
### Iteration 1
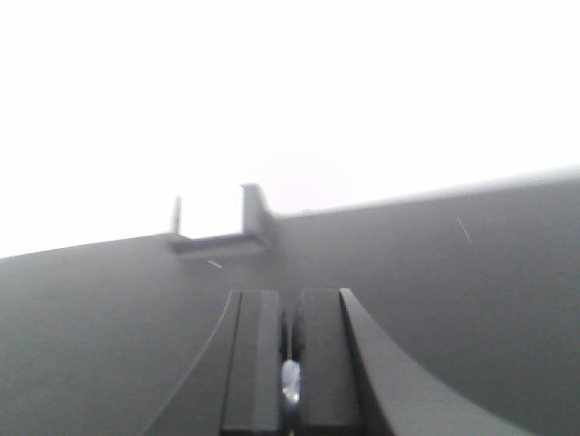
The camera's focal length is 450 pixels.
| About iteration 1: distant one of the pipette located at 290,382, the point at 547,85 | the point at 547,85 |

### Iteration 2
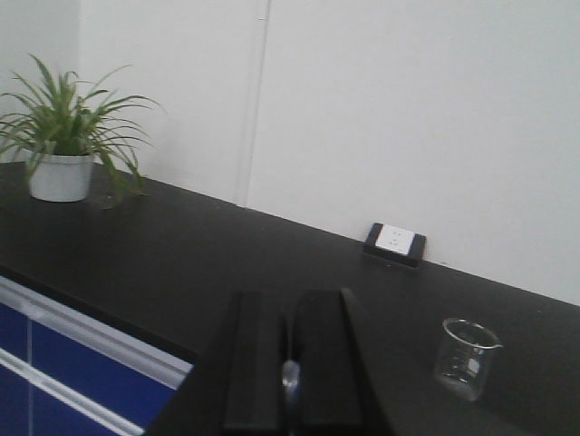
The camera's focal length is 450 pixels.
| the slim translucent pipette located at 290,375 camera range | 3 inches |
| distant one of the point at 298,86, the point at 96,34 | the point at 96,34 |
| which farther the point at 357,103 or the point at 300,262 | the point at 357,103 |
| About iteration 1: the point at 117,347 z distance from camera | 20 inches |
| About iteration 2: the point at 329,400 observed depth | 3 inches |
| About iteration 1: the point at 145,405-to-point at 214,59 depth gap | 9 inches |
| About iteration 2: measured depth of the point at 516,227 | 45 inches |
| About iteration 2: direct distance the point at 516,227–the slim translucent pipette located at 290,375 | 47 inches |
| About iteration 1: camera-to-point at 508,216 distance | 24 inches |
